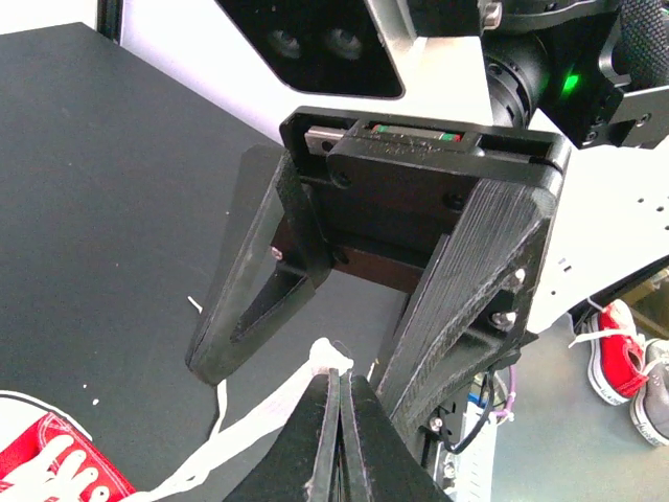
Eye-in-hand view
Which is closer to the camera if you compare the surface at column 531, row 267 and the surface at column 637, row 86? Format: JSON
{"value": "surface at column 531, row 267"}

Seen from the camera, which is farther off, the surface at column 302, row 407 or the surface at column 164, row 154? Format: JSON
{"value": "surface at column 164, row 154"}

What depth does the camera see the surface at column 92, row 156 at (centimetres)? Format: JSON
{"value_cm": 52.5}

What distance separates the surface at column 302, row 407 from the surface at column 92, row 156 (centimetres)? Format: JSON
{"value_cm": 56.8}

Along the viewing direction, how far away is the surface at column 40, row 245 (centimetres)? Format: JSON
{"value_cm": 41.8}

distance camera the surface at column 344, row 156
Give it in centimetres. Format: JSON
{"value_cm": 13.3}

